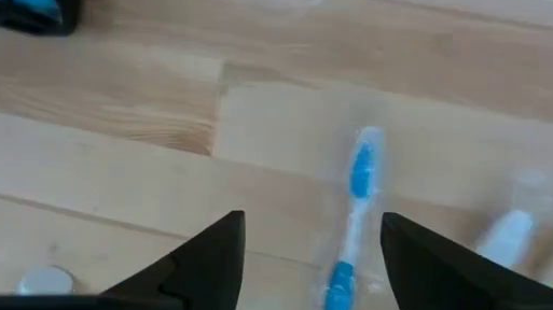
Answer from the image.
closer to camera: the point at (399,59) or the point at (278,269)? Use a full sentence.

Depth-wise, of the point at (399,59) and the point at (278,269), the nearer is the point at (399,59).

Distance of the point at (462,226) from the lens? Use a full sentence.

The camera is separated from the point at (462,226) by 6.1 in.

Give me the range from the camera to the loose blue toothbrush at (350,241). Use a full sentence.

The loose blue toothbrush at (350,241) has a depth from the camera of 6.4 in.

depth from camera for the point at (270,74)
Use a full sentence.

The z-distance from the camera to the point at (270,74) is 6.0 in.

How far away does the point at (13,104) sit from the point where this was shot? Use a full sentence.

The depth of the point at (13,104) is 6.7 in.

